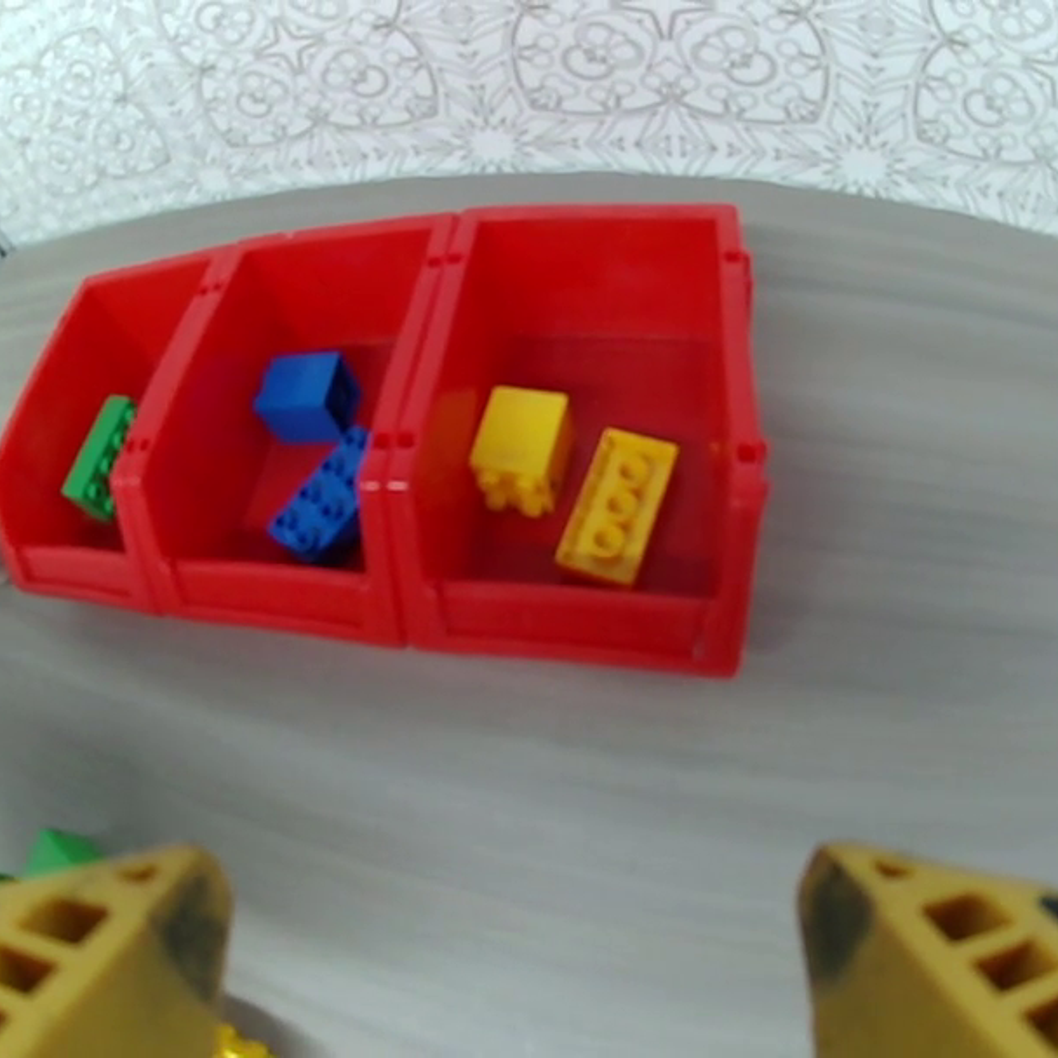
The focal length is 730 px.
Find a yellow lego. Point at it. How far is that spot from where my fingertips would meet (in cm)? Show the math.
Where the fingertips would meet: pixel (538, 894), depth ≈ 9.0 cm
Yellow lego: pixel (606, 535), depth ≈ 28.4 cm
Ahead = object depth - fingertip depth = 28.4 - 9.0 = 19.4 cm
Right of the fingertips ≈ 3.1 cm
Down from the fingertips ≈ -4.8 cm
Distance = √(ahead² + right² + down²) = √(19.4² + 3.1² + (-4.8)²) = 20.2 cm
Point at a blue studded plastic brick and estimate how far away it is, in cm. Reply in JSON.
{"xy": [317, 526], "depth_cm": 30.4}
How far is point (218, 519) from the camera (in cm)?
31.8
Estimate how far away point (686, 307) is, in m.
0.317
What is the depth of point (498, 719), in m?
0.276
